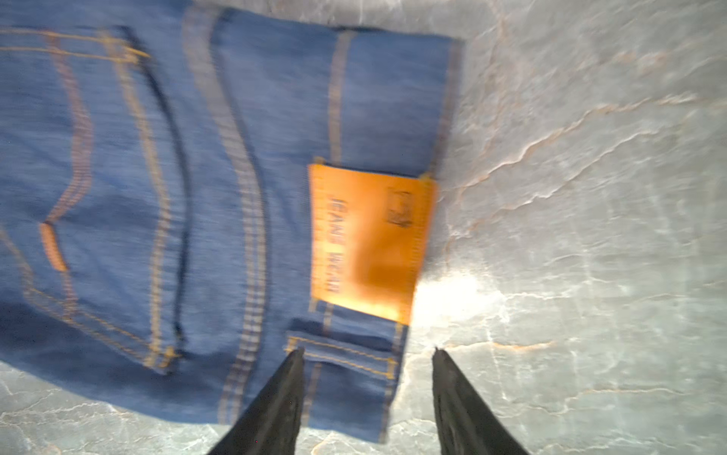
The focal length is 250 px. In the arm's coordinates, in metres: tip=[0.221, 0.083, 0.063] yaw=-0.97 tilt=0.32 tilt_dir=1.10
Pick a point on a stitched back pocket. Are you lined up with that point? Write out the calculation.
Stitched back pocket: at (94, 214)
Spot straight below the gripper: (375, 304)
Gap right in the image ≈ -0.157 m
Gap up in the image ≈ 0.045 m
Image right, in the arm's axes = (cos(yaw), sin(yaw)) = (cos(-0.97), sin(-0.97)) = (0.565, -0.825)
Image up, in the arm's axes = (-sin(yaw), cos(yaw)) = (0.825, 0.565)
Move = gap right * image right + gap up * image up = -0.157 * (0.565, -0.825) + 0.045 * (0.825, 0.565) = (-0.052, 0.155) m
New position = tip + move = (0.221, 0.083) + (-0.052, 0.155) = (0.169, 0.238) m
Length of the move = sqrt((-0.052)^2 + 0.155^2) = 0.163 m
Lined up (within 0.02 m)? 0.163 >= 0.02, so no
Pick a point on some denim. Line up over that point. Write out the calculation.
Denim: at (172, 109)
Spot straight below the gripper: (375, 304)
Gap right in the image ≈ -0.099 m
Gap up in the image ≈ 0.094 m
Image right, in the arm's axes = (cos(yaw), sin(yaw)) = (cos(-0.97), sin(-0.97)) = (0.565, -0.825)
Image up, in the arm's axes = (-sin(yaw), cos(yaw)) = (0.825, 0.565)
Move = gap right * image right + gap up * image up = -0.099 * (0.565, -0.825) + 0.094 * (0.825, 0.565) = (0.022, 0.135) m
New position = tip + move = (0.221, 0.083) + (0.022, 0.135) = (0.243, 0.218) m
Length of the move = sqrt(0.022^2 + 0.135^2) = 0.137 m
Already lined up (within 0.02 m)? 0.137 >= 0.02, so no
